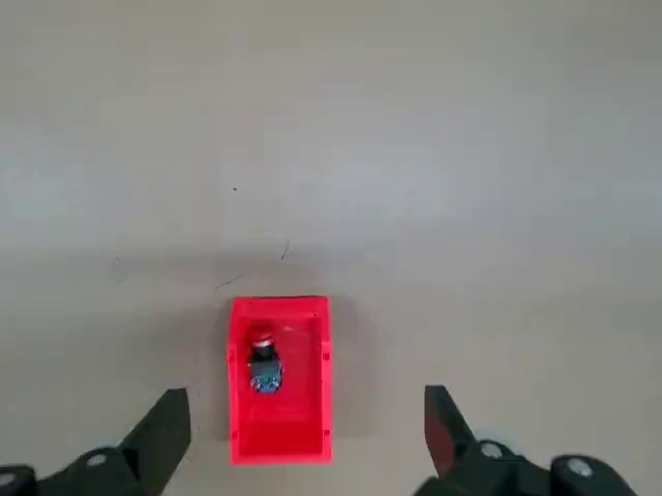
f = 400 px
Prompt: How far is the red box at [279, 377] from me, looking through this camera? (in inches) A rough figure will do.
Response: 19 inches

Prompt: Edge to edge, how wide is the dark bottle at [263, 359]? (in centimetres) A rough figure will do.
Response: 4 centimetres

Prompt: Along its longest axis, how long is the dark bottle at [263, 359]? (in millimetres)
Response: 74 millimetres

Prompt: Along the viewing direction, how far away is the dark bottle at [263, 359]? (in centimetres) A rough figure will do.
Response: 48 centimetres

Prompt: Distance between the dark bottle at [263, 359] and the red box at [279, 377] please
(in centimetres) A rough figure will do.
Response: 3 centimetres

